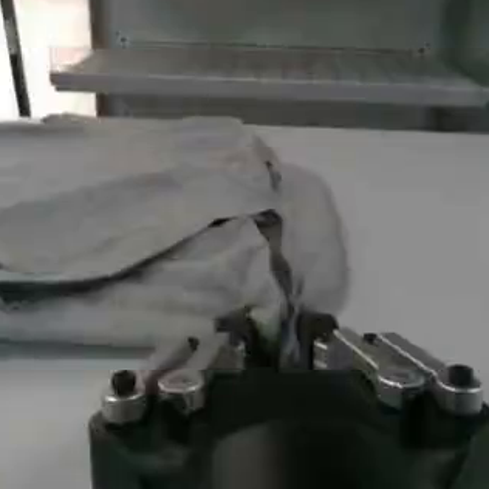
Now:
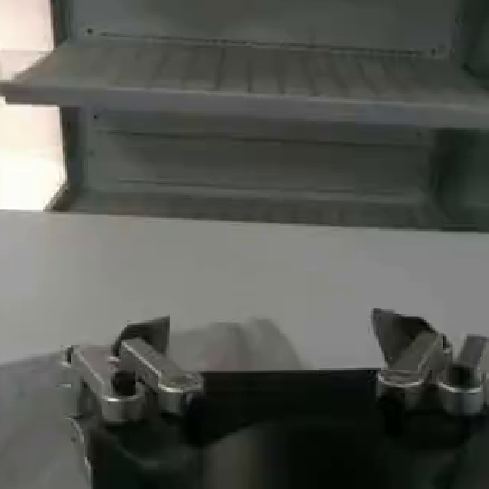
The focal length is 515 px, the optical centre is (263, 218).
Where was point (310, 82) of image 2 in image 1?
[309, 71]
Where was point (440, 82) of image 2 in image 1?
[423, 72]
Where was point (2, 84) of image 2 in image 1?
[53, 74]
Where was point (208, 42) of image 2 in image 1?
[224, 45]
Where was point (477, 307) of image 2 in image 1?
[390, 157]
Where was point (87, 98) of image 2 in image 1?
[123, 84]
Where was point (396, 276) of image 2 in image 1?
[340, 145]
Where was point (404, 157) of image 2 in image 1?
hidden
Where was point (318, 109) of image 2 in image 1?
[314, 90]
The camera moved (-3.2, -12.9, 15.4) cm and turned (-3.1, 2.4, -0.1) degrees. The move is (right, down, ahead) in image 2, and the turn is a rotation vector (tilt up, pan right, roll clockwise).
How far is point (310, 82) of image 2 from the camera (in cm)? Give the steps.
Same point in image 1: (309, 71)
Lens distortion: small
Corrected for the turn = (309, 71) rotated by (3.1, -2.4, 0.1) degrees = (288, 41)
Shift in y = 41 - 82 = -41 px
Pixels from centre = 41 - 218 = -177 px
Depth = (focal length * move down - pixels from centre * move ahead) / shift = (515 * (-12.9) - (-177) * 15.4) / (-41) = (-6643.5 - (-2725.8)) / (-41) = -3917.7 / (-41) = 95.6 cm
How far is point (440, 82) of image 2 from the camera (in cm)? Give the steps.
Same point in image 1: (423, 72)
Lens distortion: small
Corrected for the turn = (423, 72) rotated by (3.1, -2.4, 0.1) degrees = (402, 44)
Shift in x = 402 - 440 = -38 px
Pixels from centre = 402 - 263 = 139 px
Depth = (focal length * move right - pixels from centre * move ahead) / shift = (515 * (-3.2) - 139 * 15.4) / (-38) = (-1648 - 2140.6) / (-38) = -3788.6 / (-38) = 99.7 cm
